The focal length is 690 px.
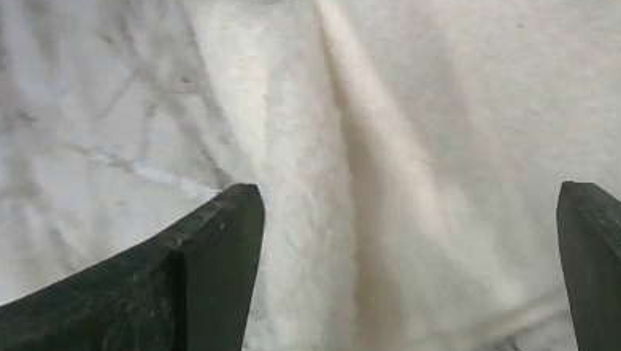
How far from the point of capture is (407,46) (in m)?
0.201

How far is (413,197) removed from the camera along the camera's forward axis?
0.205m

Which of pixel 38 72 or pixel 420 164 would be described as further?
pixel 38 72

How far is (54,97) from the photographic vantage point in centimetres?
33.7

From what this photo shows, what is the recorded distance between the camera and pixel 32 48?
346mm

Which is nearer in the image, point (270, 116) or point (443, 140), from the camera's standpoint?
point (443, 140)

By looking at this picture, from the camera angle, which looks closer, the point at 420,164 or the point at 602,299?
the point at 602,299

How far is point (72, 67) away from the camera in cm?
32.7

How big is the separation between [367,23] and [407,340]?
98mm

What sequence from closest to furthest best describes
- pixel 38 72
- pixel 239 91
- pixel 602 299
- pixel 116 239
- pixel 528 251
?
pixel 602 299 < pixel 528 251 < pixel 239 91 < pixel 116 239 < pixel 38 72

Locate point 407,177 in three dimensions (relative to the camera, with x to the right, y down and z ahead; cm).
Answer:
(2.9, 0.0, 20.6)

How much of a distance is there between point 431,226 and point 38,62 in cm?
22.3

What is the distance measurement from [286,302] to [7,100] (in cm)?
21.5

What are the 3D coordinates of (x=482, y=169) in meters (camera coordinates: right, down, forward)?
(0.049, -0.002, 0.192)

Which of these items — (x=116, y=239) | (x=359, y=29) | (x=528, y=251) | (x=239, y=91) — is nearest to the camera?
(x=528, y=251)

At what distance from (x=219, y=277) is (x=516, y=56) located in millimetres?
107

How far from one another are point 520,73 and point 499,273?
0.057 meters

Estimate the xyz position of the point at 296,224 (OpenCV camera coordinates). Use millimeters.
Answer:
(-3, 14, 212)

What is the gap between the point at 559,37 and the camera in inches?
7.03

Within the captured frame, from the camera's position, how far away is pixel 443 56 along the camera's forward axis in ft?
0.640

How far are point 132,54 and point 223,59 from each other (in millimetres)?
74

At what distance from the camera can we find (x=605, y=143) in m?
0.177

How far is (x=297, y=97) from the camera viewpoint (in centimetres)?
21.6
